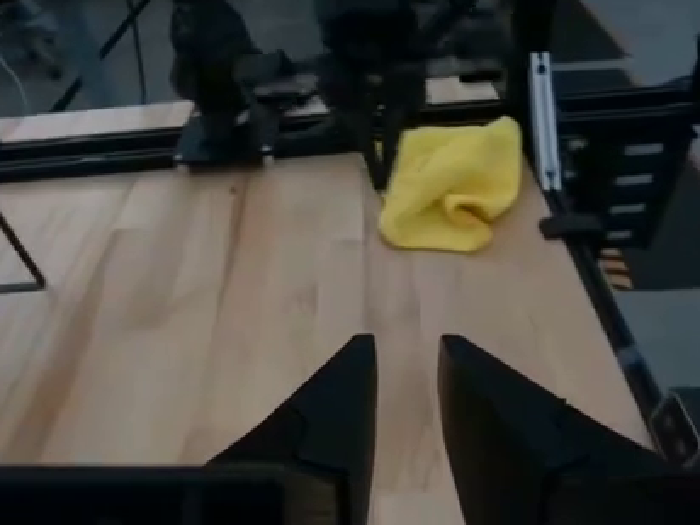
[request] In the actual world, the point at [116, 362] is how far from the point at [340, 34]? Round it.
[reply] My estimate is 34 cm.
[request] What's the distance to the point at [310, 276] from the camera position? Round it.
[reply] The depth is 54 cm.
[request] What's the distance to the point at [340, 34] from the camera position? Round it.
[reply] Roughly 33 cm.
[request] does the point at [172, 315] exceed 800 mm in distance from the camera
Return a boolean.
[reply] false
